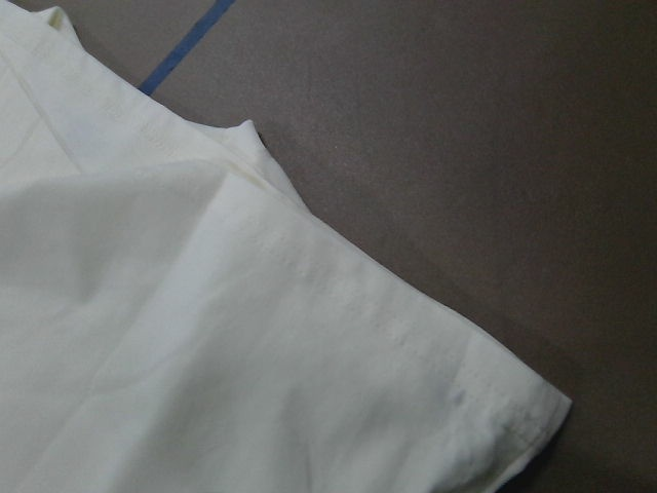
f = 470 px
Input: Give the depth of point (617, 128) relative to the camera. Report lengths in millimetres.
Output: 185
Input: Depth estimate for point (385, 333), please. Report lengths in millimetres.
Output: 173
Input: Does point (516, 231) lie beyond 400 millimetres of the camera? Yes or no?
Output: No.
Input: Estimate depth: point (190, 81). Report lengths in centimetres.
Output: 25.1
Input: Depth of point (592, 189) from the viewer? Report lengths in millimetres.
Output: 180
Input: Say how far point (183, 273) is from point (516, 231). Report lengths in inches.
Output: 5.3
